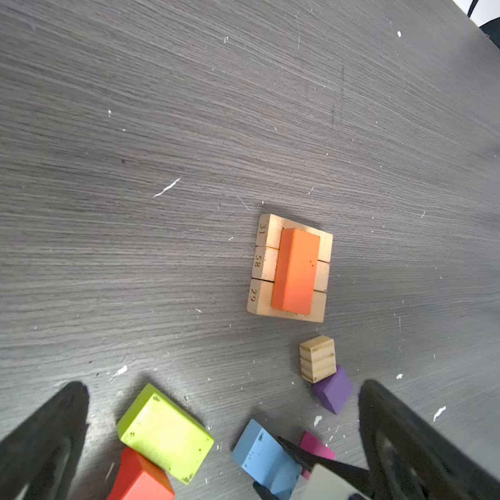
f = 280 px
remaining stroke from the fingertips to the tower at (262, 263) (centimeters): 12.8
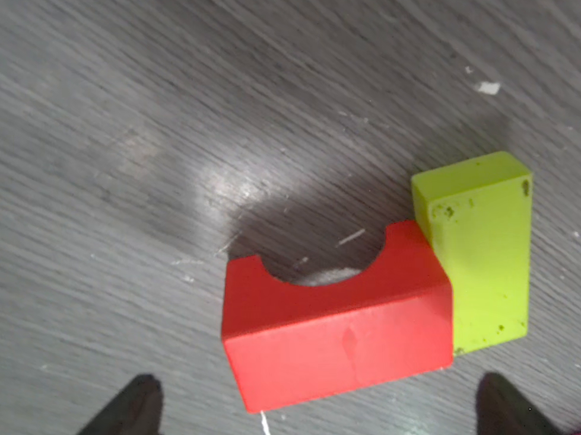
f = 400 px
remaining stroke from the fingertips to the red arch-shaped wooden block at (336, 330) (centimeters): 1.2
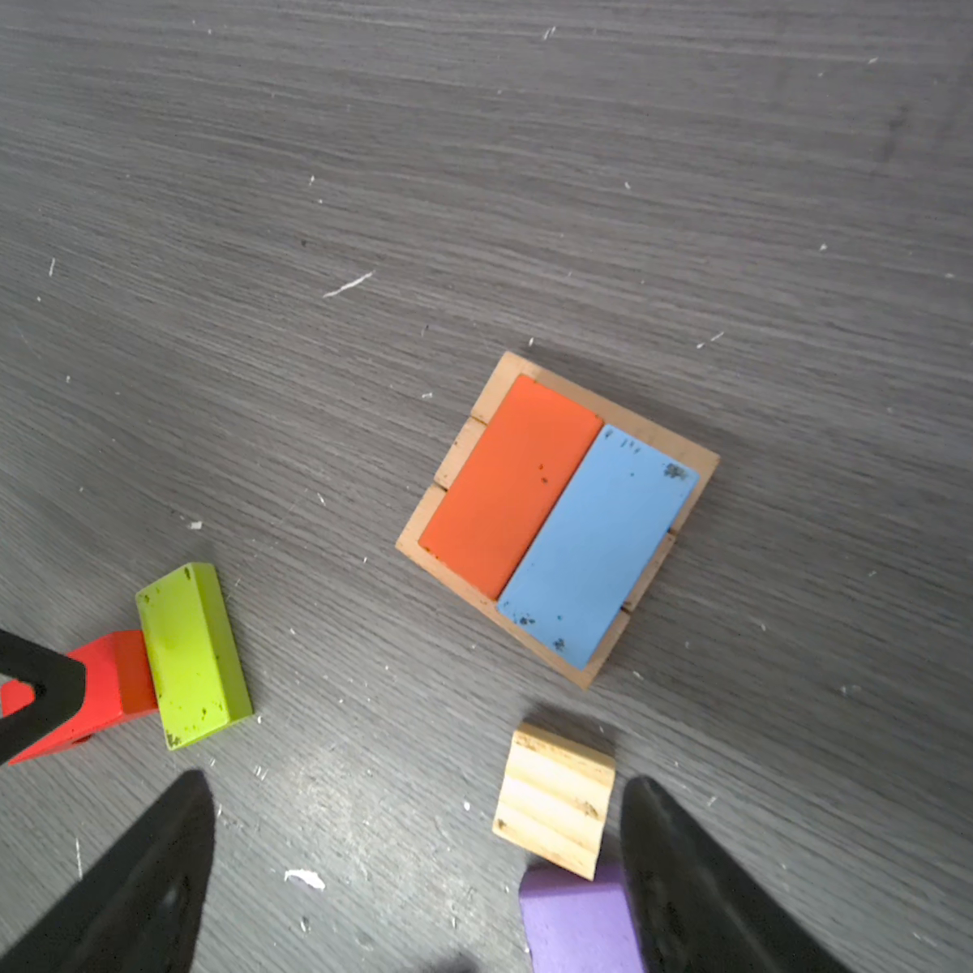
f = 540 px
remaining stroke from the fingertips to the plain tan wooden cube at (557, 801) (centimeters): 4.0
